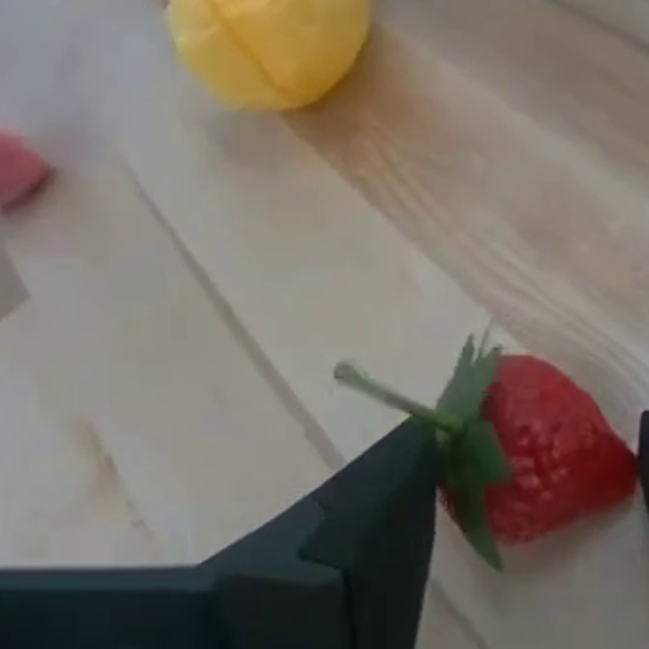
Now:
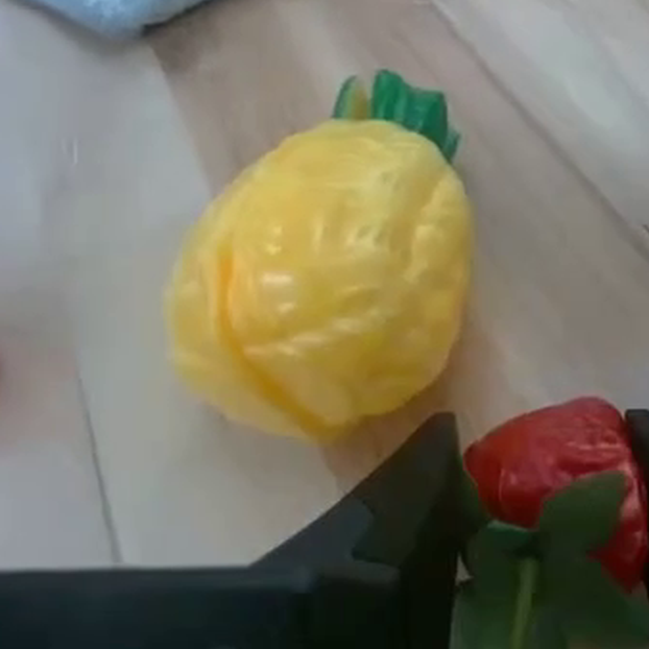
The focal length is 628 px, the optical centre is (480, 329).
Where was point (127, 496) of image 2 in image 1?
[166, 201]
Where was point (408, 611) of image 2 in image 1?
on the gripper
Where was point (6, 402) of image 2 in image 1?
[66, 185]
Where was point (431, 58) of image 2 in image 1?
out of view
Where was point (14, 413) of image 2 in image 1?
[74, 189]
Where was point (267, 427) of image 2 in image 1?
[250, 95]
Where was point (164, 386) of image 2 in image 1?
[176, 139]
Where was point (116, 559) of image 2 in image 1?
[168, 234]
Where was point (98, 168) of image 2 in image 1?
[93, 40]
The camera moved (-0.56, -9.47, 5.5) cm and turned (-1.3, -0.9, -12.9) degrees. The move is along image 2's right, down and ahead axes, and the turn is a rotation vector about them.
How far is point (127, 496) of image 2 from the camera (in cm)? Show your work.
In image 1: (166, 201)
Lens distortion: small
Corrected for the turn = (166, 201) rotated by (1.3, 0.9, 12.9) degrees = (214, 121)
Parallax in y = 121 - 496 = -375 px
Pixels from centre = 121 - 329 = -208 px
Depth = (focal length · move down - pixels from centre · move ahead) / parallax = (628 · (-9.47) - (-208) · 5.5) / (-375) = (-5947.16 - (-1144)) / (-375) = -4803.16 / (-375) = 12.8 cm
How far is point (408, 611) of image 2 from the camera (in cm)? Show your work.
In image 1: it moves with the camera, so can't triangulate
Depth ≈ 6.3 cm
